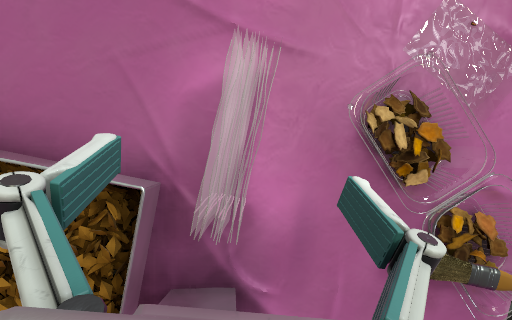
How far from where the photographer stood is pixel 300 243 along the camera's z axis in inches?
11.13

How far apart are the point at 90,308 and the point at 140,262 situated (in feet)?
0.785

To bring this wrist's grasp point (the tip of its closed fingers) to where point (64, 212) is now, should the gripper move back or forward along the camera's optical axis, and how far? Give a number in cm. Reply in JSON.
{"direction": "back", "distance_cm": 6.3}

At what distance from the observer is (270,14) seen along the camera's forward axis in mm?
268

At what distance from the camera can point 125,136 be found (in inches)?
10.82

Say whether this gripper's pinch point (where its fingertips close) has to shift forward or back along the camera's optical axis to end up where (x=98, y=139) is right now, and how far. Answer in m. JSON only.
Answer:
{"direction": "back", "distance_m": 0.029}

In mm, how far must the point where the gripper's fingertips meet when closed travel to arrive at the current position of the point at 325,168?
136

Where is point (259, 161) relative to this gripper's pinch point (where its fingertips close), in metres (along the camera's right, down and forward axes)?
(0.015, -0.007, 0.105)

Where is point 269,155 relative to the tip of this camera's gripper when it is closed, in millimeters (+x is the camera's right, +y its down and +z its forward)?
(25, -13, 105)

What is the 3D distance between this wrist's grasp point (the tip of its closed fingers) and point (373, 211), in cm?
8.3

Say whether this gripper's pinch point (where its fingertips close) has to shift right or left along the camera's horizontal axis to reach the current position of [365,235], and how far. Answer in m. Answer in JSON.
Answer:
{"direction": "right", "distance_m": 0.073}

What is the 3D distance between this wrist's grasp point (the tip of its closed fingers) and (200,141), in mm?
117

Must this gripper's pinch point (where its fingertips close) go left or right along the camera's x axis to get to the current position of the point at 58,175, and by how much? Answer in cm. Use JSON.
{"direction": "left", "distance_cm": 6.9}

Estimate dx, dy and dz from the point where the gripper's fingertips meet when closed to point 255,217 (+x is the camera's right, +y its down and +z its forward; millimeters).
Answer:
(11, 52, 108)

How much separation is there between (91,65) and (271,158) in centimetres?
20.8

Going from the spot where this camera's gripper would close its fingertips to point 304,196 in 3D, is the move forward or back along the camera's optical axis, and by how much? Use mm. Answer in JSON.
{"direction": "forward", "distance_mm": 108}

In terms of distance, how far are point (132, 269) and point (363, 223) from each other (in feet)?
0.674

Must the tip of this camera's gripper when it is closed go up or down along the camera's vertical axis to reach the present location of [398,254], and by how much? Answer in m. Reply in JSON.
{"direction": "down", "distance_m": 0.037}

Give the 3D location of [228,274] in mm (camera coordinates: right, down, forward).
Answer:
(-29, 121, 278)

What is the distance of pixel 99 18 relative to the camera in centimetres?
26.7
